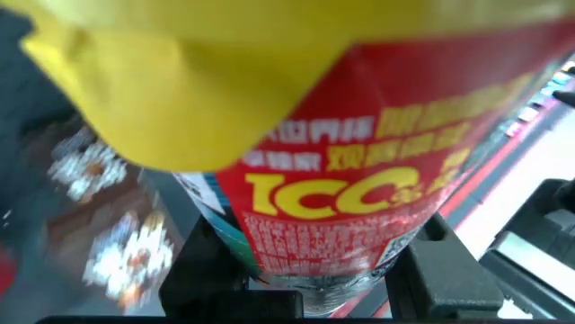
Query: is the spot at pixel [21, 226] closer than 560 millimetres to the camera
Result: Yes.
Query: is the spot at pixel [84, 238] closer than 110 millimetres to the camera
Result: No.
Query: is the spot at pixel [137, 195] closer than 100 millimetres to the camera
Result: No.
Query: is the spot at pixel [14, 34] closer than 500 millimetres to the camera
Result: Yes.
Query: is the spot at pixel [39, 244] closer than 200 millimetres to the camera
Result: No.
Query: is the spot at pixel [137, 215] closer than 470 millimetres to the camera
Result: Yes.
